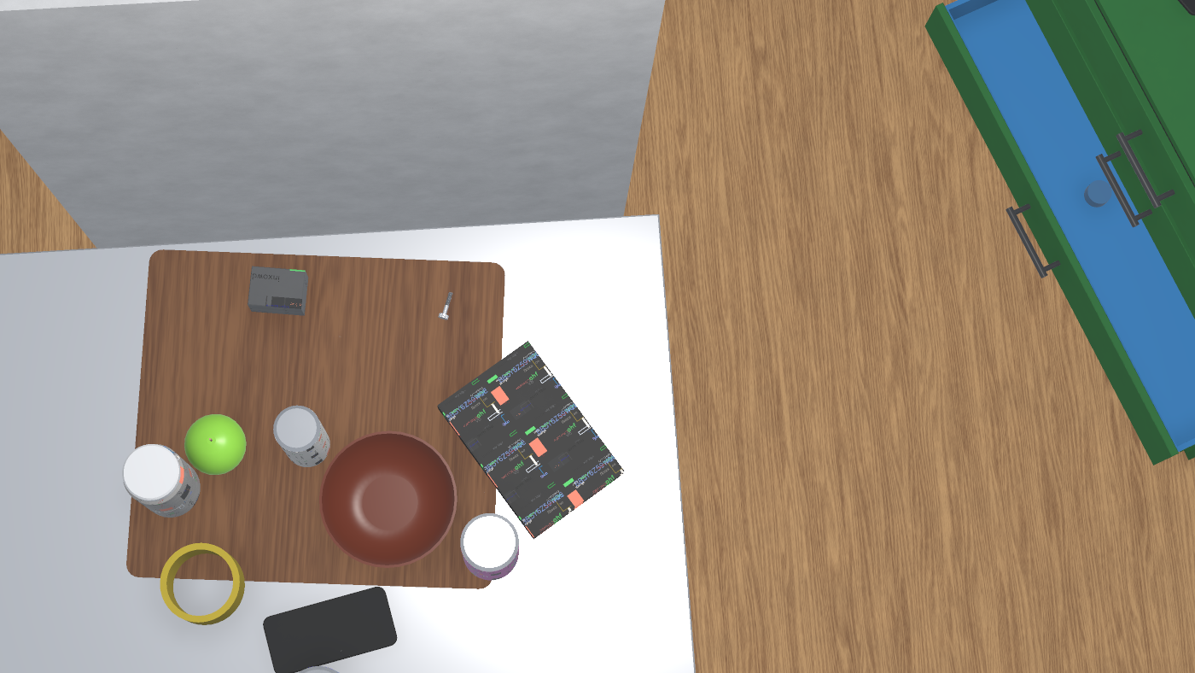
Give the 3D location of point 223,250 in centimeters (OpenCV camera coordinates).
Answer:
(-45.2, -10.4, 257.0)

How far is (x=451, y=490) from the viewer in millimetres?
2488

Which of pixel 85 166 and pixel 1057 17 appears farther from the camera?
pixel 1057 17

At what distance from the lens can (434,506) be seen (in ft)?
8.226

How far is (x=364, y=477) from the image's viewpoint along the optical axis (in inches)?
99.10

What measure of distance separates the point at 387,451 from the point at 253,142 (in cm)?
58.1

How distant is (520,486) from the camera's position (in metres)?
2.503

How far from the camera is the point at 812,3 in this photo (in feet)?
11.672

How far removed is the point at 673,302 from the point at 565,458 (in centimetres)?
97.0

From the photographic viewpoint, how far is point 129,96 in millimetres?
2649

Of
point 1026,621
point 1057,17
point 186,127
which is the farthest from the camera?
point 1026,621

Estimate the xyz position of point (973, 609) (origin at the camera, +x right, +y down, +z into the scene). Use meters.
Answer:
(0.595, 0.432, 3.367)

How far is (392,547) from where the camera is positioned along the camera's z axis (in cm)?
249.6

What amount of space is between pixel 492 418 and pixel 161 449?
39.2 cm

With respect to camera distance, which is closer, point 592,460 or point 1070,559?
point 592,460

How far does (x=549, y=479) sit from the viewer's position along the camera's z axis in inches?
98.66

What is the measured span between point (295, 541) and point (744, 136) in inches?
51.23
